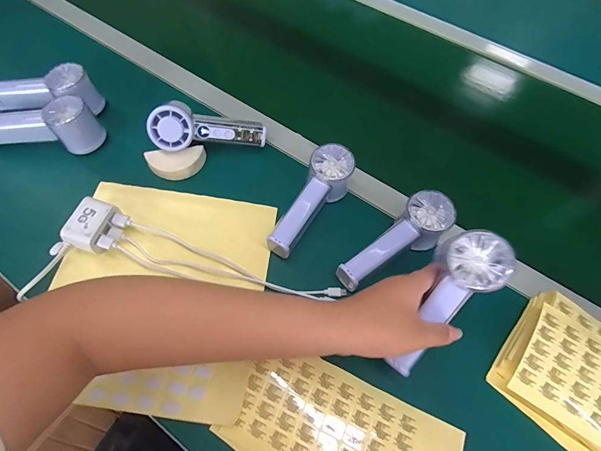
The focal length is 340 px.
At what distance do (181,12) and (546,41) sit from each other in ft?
4.55

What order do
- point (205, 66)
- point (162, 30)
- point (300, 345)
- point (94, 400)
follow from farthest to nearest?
1. point (205, 66)
2. point (162, 30)
3. point (94, 400)
4. point (300, 345)

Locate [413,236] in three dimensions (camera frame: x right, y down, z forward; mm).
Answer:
(128, 13, 397)

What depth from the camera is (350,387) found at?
0.35m

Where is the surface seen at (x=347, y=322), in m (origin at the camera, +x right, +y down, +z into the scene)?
(0.037, 0.079, 0.277)

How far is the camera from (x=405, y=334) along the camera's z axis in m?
0.28

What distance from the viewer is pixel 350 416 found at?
0.34 m

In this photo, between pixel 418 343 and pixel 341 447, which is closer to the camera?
pixel 418 343

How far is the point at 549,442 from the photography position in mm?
362

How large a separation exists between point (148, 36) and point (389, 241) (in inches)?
61.32

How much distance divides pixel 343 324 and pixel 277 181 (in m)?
0.28

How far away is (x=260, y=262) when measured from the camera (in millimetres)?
408

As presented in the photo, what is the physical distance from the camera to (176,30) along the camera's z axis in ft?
4.97

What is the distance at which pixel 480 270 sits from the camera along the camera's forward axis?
321 millimetres

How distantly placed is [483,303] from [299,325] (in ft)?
0.85

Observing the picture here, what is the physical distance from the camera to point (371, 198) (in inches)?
18.80

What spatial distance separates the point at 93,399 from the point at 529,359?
1.427ft

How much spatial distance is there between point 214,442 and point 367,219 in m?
0.32

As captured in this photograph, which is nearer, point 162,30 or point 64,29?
point 64,29

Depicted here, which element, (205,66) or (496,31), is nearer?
(496,31)

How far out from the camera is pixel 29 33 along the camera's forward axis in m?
0.85

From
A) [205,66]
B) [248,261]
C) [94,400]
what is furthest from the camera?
[205,66]

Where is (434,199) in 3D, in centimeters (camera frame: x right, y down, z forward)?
(15.6, -3.0, 40.8)
